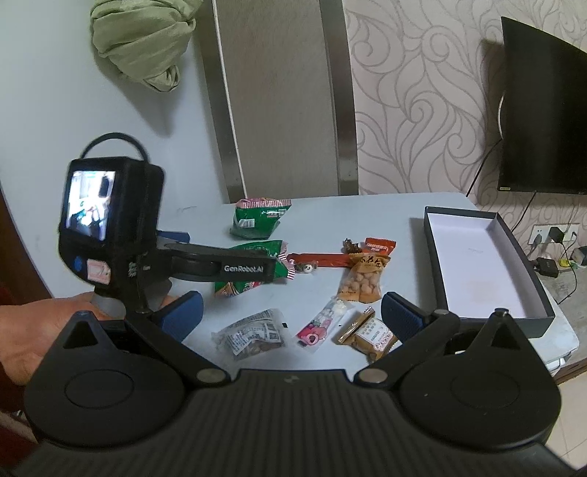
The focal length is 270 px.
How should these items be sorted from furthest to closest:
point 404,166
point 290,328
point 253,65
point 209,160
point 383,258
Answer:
point 209,160, point 404,166, point 253,65, point 383,258, point 290,328

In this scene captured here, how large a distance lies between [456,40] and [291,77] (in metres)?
0.489

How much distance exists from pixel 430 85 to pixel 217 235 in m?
0.683

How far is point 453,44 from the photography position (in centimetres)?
52.9

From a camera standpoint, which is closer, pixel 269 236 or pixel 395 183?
pixel 269 236

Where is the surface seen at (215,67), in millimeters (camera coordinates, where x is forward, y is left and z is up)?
(619, 210, 438)

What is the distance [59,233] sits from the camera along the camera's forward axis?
0.460 ft

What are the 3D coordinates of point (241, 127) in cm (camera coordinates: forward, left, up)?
(71.0, 14.6, 28.5)

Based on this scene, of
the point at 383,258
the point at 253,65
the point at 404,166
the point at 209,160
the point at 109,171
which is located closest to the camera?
the point at 109,171

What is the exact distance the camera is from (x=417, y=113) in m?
0.659

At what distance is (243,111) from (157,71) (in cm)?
26.3

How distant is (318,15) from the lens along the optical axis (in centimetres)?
52.0

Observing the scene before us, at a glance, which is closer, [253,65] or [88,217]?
[88,217]

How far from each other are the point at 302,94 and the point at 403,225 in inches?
16.14

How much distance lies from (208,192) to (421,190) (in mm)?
684

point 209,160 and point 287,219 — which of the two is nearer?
point 287,219

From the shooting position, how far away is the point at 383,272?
1.372 ft

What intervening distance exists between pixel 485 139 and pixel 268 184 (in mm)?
687

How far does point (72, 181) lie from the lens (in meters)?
0.136

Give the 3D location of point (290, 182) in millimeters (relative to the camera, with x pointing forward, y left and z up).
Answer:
(775, 9, 138)

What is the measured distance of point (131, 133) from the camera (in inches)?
24.57

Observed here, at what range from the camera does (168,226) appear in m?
0.664

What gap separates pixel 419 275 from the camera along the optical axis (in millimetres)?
399
